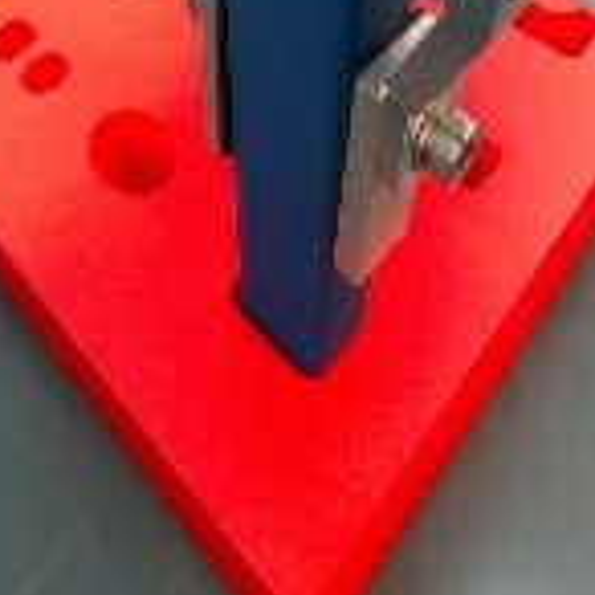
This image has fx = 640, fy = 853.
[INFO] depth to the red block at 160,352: 18 cm
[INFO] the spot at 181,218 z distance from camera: 21 cm
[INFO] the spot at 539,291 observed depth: 21 cm
